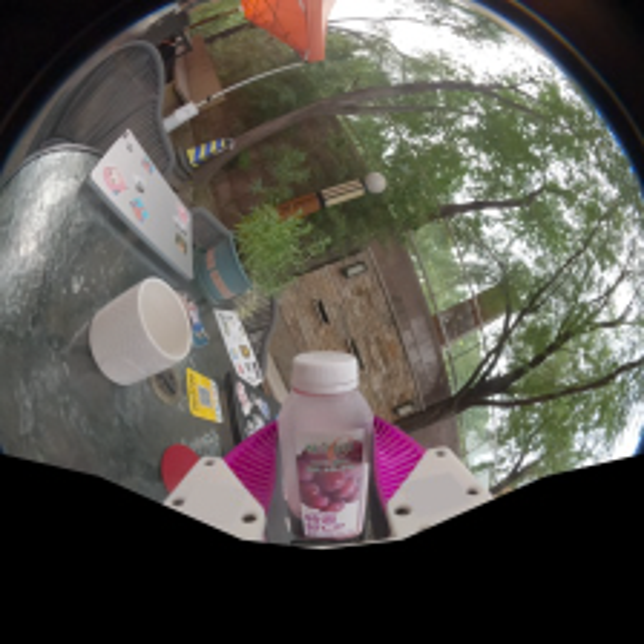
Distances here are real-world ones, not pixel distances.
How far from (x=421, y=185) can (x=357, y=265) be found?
53.73 inches

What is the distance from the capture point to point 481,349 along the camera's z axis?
340.2cm

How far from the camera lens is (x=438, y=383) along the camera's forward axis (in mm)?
3503

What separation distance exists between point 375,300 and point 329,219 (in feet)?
4.044

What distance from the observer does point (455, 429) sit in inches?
133.95

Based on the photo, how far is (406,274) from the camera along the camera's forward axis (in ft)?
10.558

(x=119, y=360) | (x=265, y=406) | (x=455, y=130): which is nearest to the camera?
(x=119, y=360)

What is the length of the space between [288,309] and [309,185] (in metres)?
1.592

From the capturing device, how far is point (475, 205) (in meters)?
2.680

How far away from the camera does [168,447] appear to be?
0.233m

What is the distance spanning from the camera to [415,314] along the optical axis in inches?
131.04

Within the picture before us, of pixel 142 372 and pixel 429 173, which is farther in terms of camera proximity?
pixel 429 173

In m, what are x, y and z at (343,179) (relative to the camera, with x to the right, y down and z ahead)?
(0.236, -1.668, 2.638)

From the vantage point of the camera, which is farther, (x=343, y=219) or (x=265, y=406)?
(x=343, y=219)

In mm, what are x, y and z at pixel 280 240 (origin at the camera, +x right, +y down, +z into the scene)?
(-93, -174, 518)

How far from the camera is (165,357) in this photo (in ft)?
0.636

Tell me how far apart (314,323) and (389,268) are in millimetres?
1227

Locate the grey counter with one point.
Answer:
[73,231]
